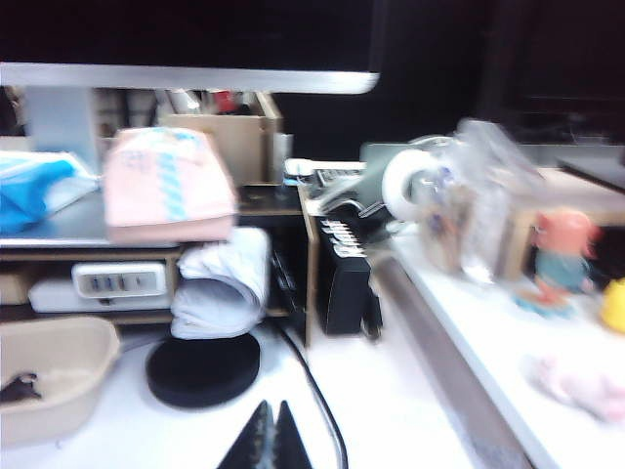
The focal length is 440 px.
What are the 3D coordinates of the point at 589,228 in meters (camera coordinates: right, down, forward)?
(0.240, -0.004, 0.395)

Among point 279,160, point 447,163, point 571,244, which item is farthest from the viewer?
point 279,160

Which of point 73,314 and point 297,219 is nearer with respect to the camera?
point 73,314

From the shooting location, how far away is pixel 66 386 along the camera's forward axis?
1.253 ft

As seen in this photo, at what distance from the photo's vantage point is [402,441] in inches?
13.46

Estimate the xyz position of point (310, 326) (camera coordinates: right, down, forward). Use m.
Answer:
(-0.008, 0.089, 0.422)

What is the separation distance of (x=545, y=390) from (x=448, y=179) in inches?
8.97

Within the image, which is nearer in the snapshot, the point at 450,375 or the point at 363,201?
the point at 450,375

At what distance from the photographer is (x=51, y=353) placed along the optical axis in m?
0.391

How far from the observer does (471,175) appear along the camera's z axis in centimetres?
45.3

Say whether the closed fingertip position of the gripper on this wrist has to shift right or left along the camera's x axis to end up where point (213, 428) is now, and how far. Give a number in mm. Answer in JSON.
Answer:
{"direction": "left", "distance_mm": 72}

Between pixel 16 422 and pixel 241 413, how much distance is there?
0.157 metres

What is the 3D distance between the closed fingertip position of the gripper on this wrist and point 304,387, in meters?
0.314

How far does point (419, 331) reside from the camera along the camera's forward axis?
19.11 inches

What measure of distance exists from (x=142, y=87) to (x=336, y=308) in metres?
0.279

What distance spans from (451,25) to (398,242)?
1.430 feet

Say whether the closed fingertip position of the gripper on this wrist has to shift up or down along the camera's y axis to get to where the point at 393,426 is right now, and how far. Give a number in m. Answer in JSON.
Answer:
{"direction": "down", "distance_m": 0.117}

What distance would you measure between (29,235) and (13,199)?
0.034 metres

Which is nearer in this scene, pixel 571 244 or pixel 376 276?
pixel 571 244

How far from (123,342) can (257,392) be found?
156 millimetres

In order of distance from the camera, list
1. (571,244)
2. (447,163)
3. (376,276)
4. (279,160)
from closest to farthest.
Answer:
1. (571,244)
2. (447,163)
3. (279,160)
4. (376,276)

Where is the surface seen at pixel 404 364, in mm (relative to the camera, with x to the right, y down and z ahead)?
(84, 128, 430)

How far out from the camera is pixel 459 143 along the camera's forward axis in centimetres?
46.6

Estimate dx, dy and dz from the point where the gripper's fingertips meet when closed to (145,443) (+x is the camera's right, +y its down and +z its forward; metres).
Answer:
(-0.119, 0.119, 0.235)

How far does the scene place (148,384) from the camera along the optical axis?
14.92 inches

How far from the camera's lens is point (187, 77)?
408mm

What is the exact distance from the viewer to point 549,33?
0.495 metres
